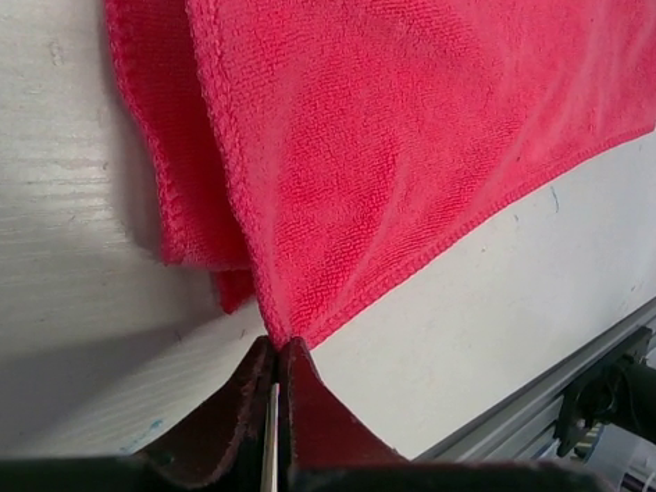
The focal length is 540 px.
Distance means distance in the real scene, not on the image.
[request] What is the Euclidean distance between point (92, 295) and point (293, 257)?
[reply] about 53 millimetres
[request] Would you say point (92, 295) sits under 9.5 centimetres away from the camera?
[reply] no
